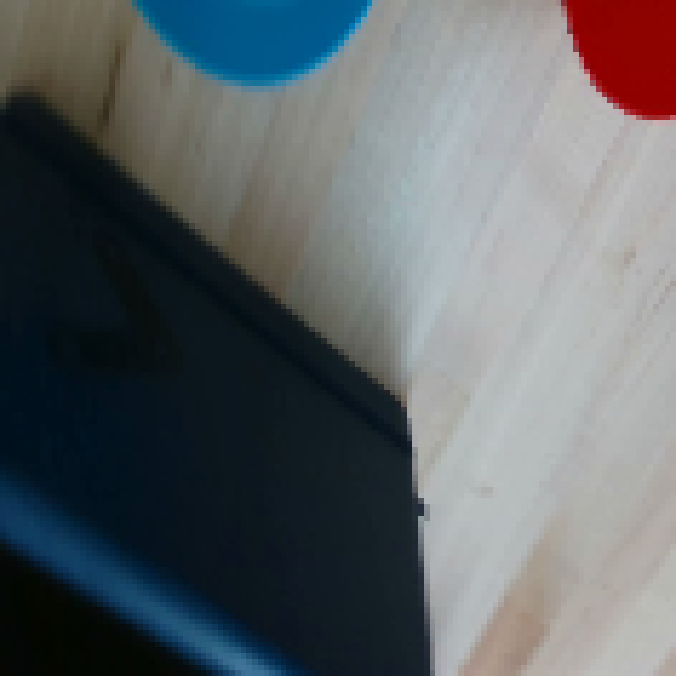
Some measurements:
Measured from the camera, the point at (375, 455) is 310mm away.
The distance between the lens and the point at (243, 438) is 255mm.
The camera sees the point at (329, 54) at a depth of 290mm.
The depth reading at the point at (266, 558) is 229mm.
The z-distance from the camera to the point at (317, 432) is 285mm.
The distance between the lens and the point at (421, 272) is 336mm.
